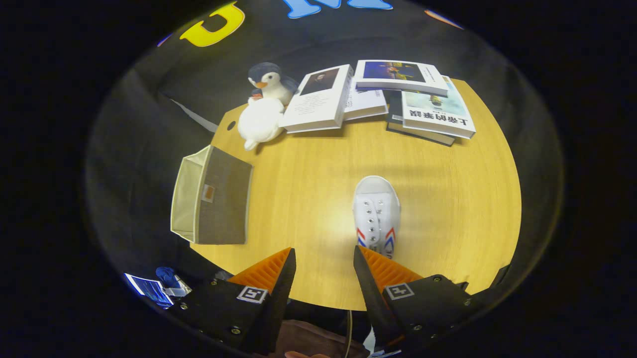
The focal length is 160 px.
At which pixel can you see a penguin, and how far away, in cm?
x=271, y=79, 35.0 centimeters
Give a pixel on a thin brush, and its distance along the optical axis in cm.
I can't answer that: there isn't a thin brush in the photo.
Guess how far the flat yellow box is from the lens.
I can't answer that: there isn't a flat yellow box in the photo.
